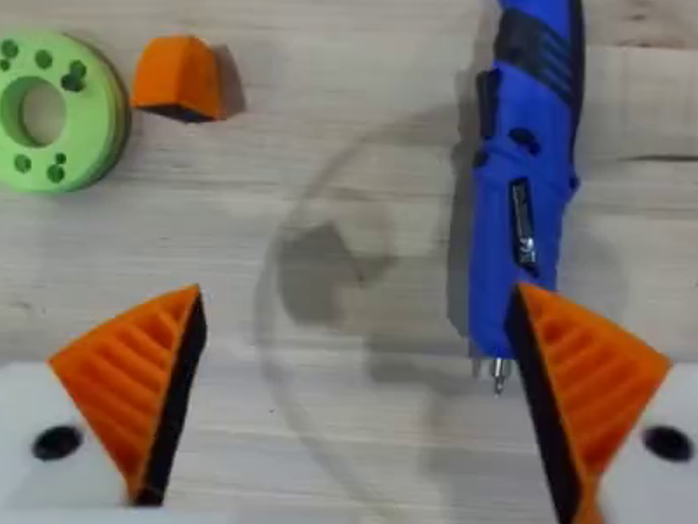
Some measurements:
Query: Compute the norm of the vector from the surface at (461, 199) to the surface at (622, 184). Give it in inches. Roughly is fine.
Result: 4in.
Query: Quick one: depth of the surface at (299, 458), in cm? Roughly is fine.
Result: 39cm.
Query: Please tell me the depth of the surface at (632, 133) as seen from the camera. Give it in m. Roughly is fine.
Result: 0.36m.
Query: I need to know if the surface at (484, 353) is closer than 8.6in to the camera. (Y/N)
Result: N.
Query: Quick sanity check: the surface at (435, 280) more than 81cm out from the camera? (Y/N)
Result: N.
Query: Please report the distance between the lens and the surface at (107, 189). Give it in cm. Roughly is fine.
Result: 37cm.
